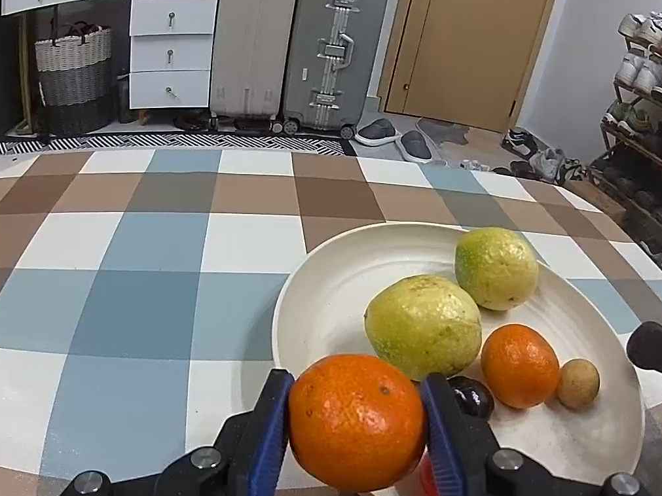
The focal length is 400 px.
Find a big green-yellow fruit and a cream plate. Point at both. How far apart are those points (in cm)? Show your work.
Big green-yellow fruit: pixel (424, 323), depth ~ 18.5 cm
Cream plate: pixel (319, 314), depth ~ 22.7 cm
Gap across the image ~ 5.3 cm
Depth gap = 22.7 - 18.5 = 4.2 cm
Total distance = sqrt(gap across the image**2 + depth gap**2) = sqrt(5.3**2 + 4.2**2) = 6.8 cm
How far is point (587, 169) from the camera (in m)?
1.687
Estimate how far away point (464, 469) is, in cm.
7.4
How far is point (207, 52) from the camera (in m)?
1.420
